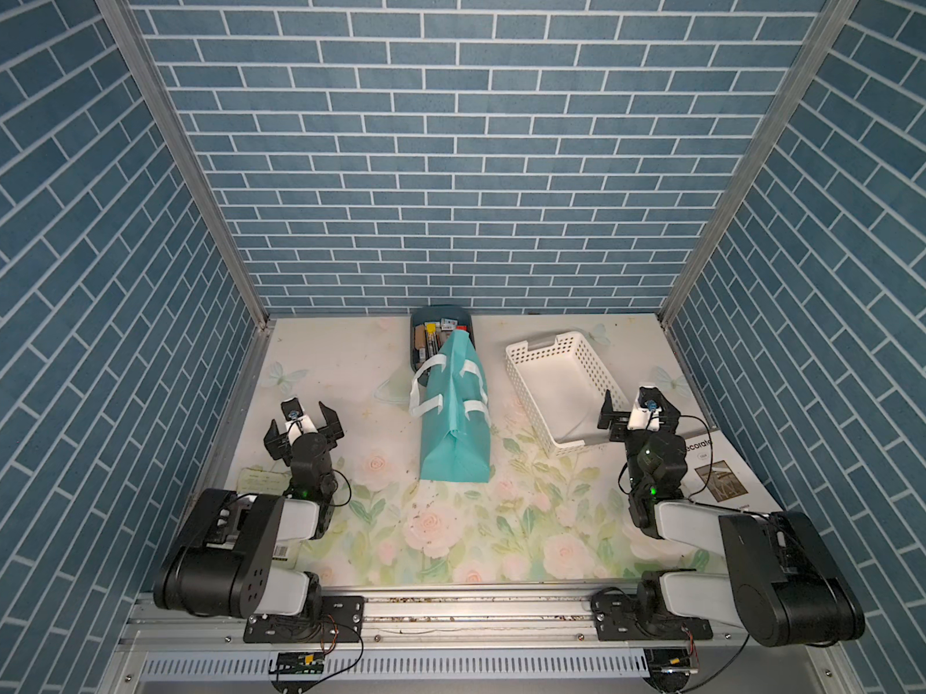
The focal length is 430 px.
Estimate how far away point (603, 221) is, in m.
1.038
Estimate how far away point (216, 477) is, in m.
0.945
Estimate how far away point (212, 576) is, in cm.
43.2
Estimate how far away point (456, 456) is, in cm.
87.6
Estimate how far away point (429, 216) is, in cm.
102.1
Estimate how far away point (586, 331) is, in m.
1.215
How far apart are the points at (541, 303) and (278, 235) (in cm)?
73.5
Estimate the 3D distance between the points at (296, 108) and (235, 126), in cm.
13.7
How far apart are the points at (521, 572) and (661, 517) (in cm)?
29.6
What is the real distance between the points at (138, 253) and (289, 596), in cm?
65.3
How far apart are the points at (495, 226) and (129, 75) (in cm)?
76.2
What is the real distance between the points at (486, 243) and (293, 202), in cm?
47.1
